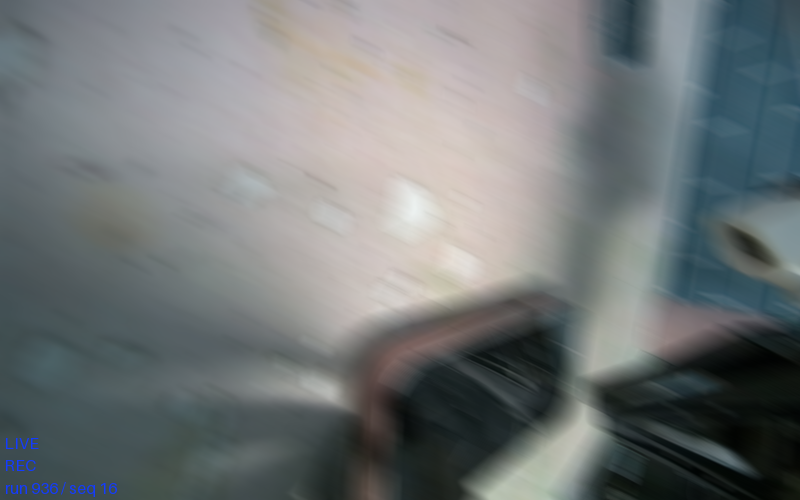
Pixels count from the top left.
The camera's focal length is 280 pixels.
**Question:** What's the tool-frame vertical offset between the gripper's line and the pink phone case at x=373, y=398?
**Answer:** Up: 14mm.

